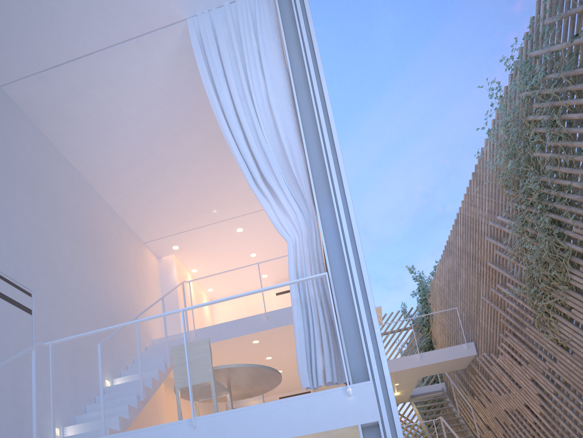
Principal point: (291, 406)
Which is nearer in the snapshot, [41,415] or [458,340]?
[41,415]

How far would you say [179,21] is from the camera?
8.77 ft

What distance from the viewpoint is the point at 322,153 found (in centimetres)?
221

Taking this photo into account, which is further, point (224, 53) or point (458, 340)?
point (458, 340)

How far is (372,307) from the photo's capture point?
191cm

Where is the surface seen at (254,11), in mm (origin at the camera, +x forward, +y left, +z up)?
(2581, 205, 2181)

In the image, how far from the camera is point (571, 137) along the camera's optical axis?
315cm

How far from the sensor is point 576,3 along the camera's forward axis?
9.19ft

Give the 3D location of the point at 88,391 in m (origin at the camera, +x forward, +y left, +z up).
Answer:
(3.12, 1.35, 0.11)

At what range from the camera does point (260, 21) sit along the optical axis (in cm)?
253

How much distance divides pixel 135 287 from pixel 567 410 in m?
3.74

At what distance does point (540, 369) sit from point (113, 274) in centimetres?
367

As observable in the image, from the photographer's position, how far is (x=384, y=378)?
6.11 feet

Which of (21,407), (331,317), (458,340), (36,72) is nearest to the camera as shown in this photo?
(331,317)

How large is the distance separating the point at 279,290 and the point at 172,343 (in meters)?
1.96

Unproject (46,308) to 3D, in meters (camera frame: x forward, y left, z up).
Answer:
(2.87, 1.50, 0.60)

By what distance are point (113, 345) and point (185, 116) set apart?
5.57 feet

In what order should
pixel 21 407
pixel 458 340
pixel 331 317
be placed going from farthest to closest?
pixel 458 340, pixel 21 407, pixel 331 317

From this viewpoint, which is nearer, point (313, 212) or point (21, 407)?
point (313, 212)

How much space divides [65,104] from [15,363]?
1793 mm

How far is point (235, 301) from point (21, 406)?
3522 mm

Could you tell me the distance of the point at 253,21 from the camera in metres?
2.55

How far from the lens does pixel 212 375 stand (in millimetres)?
2162
